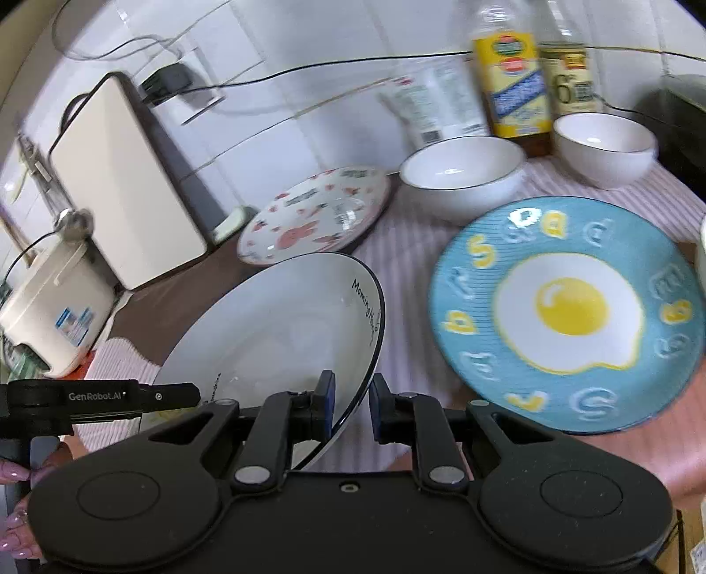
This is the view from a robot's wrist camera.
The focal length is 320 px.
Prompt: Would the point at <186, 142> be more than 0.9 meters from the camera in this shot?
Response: No.

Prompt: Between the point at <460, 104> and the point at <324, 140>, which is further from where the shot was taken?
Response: The point at <324, 140> sits farther back.

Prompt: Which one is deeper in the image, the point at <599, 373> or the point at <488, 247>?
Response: The point at <488, 247>, by depth.

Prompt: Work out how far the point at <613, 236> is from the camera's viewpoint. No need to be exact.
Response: Roughly 0.20 meters from the viewpoint.

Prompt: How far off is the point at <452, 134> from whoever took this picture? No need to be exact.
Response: It's 0.35 meters away.

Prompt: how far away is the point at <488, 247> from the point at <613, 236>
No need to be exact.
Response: Around 0.11 meters.

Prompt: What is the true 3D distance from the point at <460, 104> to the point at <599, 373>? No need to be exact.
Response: That's roughly 0.35 meters.

